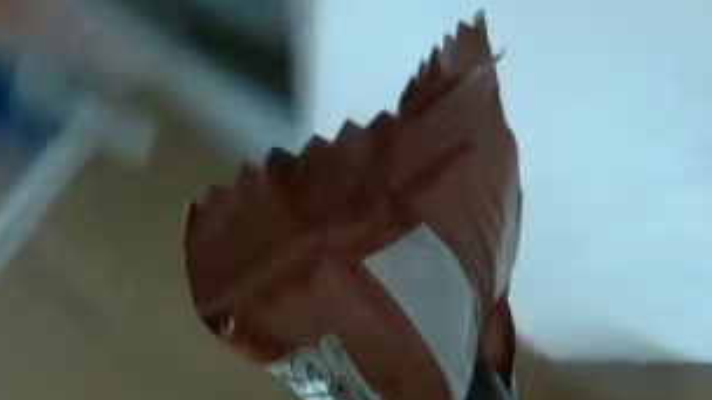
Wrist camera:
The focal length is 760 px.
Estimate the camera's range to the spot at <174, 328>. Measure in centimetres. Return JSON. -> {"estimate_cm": 87.0}
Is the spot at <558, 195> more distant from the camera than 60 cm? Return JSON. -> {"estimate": false}
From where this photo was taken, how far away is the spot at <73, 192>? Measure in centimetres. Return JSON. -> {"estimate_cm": 89.6}
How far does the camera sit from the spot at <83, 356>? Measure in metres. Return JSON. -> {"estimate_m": 0.859}
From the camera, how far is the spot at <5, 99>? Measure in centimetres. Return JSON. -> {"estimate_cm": 91.6}
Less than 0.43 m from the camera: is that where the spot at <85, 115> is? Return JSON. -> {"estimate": false}
